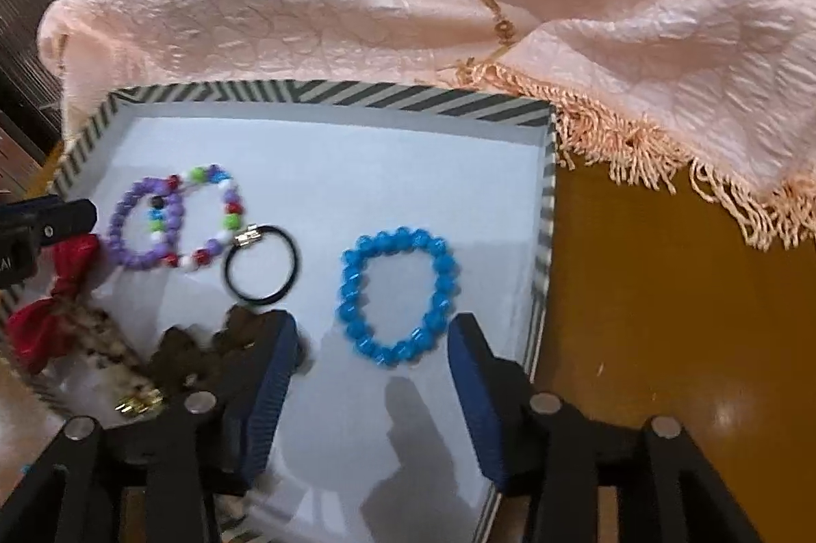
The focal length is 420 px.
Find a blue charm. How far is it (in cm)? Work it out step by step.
Position in the image: (403, 239)
Opposite edges: (340, 292), (452, 301)
Span in the image = √((452 - 340)² + (301 - 292)²) = 112 px
Actual span ≈ 5.2 cm
Depth = focal length × actual span / span in the image = 420 × 5.2 / 112 = 19.5 cm
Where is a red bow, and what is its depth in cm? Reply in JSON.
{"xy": [37, 334], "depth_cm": 20.3}
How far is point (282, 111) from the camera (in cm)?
26.1
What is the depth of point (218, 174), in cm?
25.1
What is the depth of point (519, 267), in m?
0.189
